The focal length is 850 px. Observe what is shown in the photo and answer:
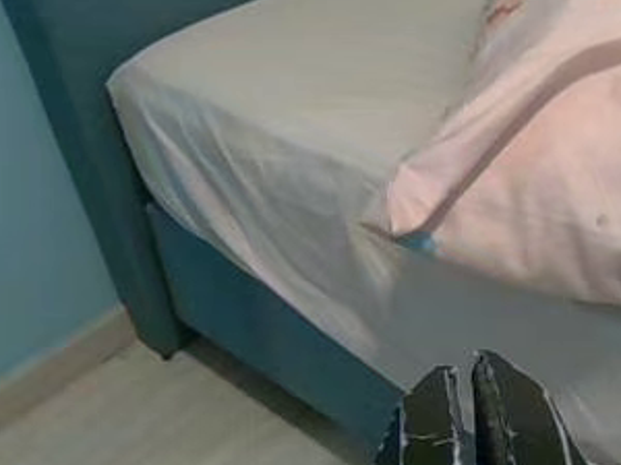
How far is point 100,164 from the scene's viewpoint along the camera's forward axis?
104.7cm

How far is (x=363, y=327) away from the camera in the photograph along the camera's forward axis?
801 millimetres

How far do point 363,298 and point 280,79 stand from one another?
0.25 m

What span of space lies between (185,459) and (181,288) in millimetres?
214

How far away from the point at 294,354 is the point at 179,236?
0.666ft

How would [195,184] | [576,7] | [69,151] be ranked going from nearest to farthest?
[576,7] < [195,184] < [69,151]

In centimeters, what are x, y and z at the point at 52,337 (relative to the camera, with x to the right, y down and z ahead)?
(-34.2, 14.2, 118.0)

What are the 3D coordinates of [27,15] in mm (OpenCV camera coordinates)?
(-306, -237, 969)

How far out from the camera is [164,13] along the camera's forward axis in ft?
3.40

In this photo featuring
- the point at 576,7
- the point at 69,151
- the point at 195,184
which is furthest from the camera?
the point at 69,151

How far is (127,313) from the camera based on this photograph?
4.051 feet

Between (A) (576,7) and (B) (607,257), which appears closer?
(B) (607,257)

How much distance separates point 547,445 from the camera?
8.6cm

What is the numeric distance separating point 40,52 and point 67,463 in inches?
19.73

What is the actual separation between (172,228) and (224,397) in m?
0.26

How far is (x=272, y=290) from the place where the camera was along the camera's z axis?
873 millimetres

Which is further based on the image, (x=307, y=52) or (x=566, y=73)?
(x=307, y=52)

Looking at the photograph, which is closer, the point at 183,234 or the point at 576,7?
the point at 576,7

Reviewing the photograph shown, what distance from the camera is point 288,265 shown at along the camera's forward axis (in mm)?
851

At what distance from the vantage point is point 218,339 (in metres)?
1.10

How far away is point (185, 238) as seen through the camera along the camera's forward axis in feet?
3.33

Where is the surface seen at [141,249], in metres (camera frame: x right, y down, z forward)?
(-0.212, 0.022, 1.113)

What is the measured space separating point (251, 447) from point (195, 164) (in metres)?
0.38
